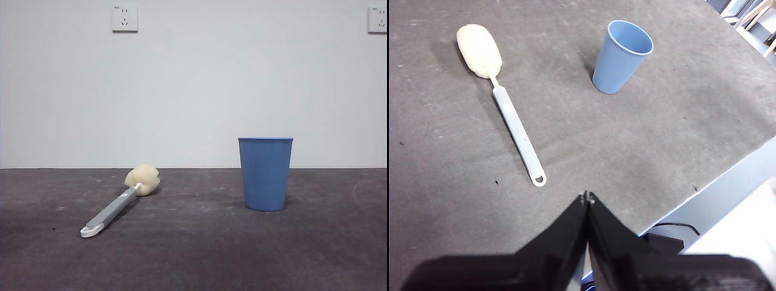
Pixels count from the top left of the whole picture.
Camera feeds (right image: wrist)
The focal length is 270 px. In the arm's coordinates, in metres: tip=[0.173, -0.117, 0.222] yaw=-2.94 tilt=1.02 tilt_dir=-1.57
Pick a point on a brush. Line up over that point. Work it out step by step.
Brush: pixel (510, 115)
Spot straight below the gripper: (524, 285)
Gap right in the picture ~ -0.051 m
Gap up in the picture ~ 0.214 m
Picture right, in the arm's axes = (cos(yaw), sin(yaw)) = (cos(-2.94), sin(-2.94)) = (-0.980, -0.200)
Picture up, in the arm's axes = (-sin(yaw), cos(yaw)) = (0.200, -0.980)
Move = gap right * picture right + gap up * picture up = -0.051 * (-0.980, -0.200) + 0.214 * (0.200, -0.980) = (0.093, -0.200) m
New position = tip + move = (0.173, -0.117) + (0.093, -0.200) = (0.266, -0.317) m
Distance to move = sqrt(0.093**2 + (-0.200)**2) = 0.221 m
Lined up to begin with (within 0.02 m)? 0.221 >= 0.02, so no
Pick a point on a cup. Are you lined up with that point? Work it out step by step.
Cup: pixel (621, 56)
Spot straight below the gripper: (524, 285)
Gap right in the picture ~ 0.099 m
Gap up in the picture ~ 0.319 m
Picture right, in the arm's axes = (cos(yaw), sin(yaw)) = (cos(-2.94), sin(-2.94)) = (-0.980, -0.200)
Picture up, in the arm's axes = (-sin(yaw), cos(yaw)) = (0.200, -0.980)
Move = gap right * picture right + gap up * picture up = 0.099 * (-0.980, -0.200) + 0.319 * (0.200, -0.980) = (-0.033, -0.332) m
New position = tip + move = (0.173, -0.117) + (-0.033, -0.332) = (0.140, -0.449) m
Distance to move = sqrt((-0.033)**2 + (-0.332)**2) = 0.334 m
Lined up (within 0.02 m)? 0.334 >= 0.02, so no
